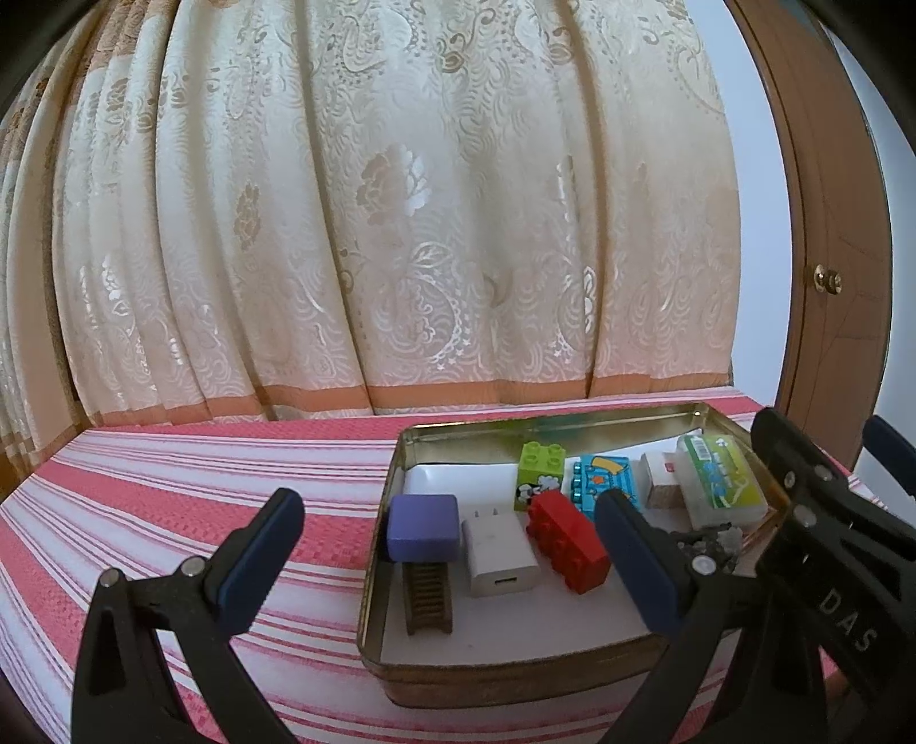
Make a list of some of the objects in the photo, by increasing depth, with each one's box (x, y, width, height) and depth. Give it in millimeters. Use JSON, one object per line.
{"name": "brown plastic part", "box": [402, 563, 51, 72], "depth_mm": 158}
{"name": "clear plastic container", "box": [674, 434, 94, 95], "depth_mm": 164}
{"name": "red toy brick", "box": [527, 489, 84, 105], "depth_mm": 166}
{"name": "white power adapter", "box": [462, 509, 78, 88], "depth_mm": 172}
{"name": "purple block", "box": [386, 494, 75, 69], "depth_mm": 177}
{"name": "small white box", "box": [641, 451, 43, 58], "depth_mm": 208}
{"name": "blue toy brick", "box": [571, 455, 69, 66], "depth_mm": 221}
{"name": "green toy brick", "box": [515, 442, 51, 69], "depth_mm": 224}
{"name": "metal tray", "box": [357, 402, 431, 307], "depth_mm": 284}

